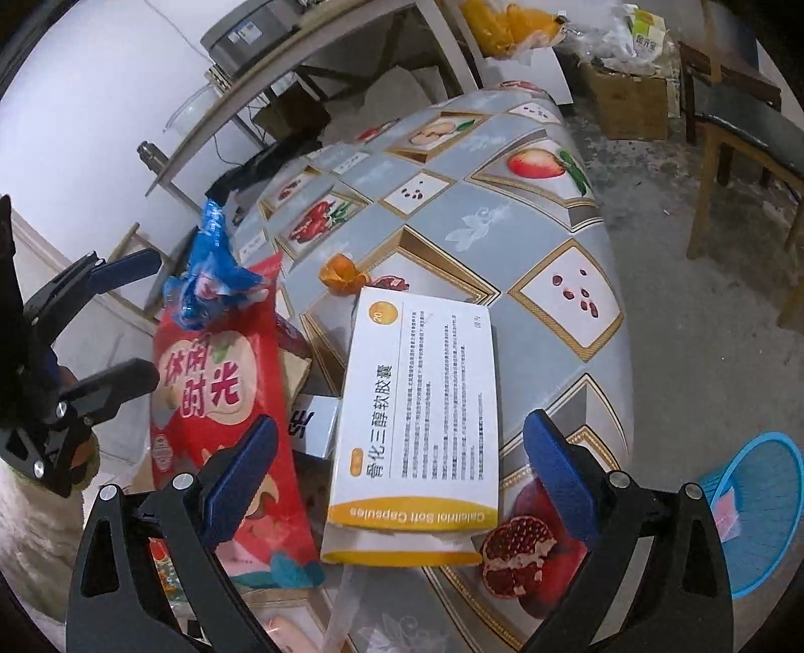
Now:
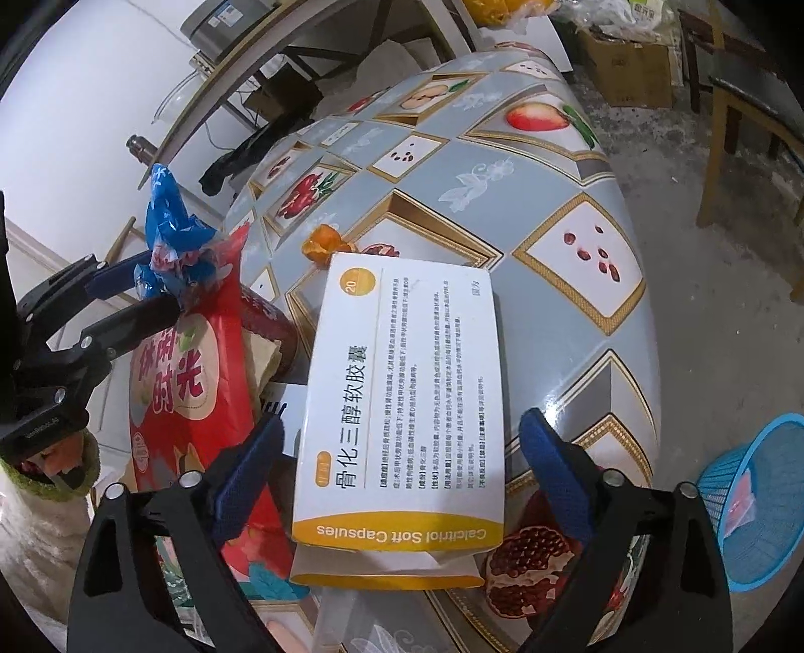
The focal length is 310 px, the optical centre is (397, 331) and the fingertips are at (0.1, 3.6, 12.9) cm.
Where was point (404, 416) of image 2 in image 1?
[421, 422]
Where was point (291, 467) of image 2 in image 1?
[317, 464]
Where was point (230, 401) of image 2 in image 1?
[266, 409]
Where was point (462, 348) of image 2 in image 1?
[466, 370]
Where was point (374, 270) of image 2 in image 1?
[396, 303]
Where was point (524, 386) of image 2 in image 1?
[515, 401]
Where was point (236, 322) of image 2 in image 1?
[273, 342]
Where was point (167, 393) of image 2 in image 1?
[198, 399]
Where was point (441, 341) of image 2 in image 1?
[450, 364]
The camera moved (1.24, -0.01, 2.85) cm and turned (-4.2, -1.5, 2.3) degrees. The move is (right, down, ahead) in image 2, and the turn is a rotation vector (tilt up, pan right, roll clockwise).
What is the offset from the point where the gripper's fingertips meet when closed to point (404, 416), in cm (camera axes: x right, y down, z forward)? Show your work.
In image 1: (421, 422)
Lens distortion: small
Without the rotation = (421, 422) rotated by (4.2, 1.5, -2.3) degrees = (432, 397)
Shift in x = 432 - 404 = 28 px
Pixels from centre = 432 - 397 = 35 px
Depth = (focal length · move right - pixels from centre · move ahead) / shift = (310 · 1.24 - 35 · 2.85) / 28 = (384.4 - 99.75) / 28 = 284.65 / 28 = 10.2 cm
Right of the camera = (x - centre x) · depth / focal length = (404 - 397) · 10.2 / 310 = 0.2 cm
Down from the camera = (y - centre y) · depth / focal length = (416 - 331) · 10.2 / 310 = 2.8 cm
Offset = (right, down, depth) - fingertips = (0.2, 2.8, 10.2) - (0.1, 3.6, 12.9) = (0.1, -0.8, -2.7) cm
Between the fingers? maybe
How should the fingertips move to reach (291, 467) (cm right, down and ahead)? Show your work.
In image 1: (317, 464)
Lens distortion: too large to triangulate
Depth by eye ≈ 12.1 cm
Right of the camera ≈ -4.7 cm
Down from the camera ≈ 6.0 cm
Offset = (right, down, depth) - fingertips = (-4.7, 6.0, 12.1) - (0.1, 3.6, 12.9) = (-4.8, 2.4, -0.8) cm
Between the fingers? no
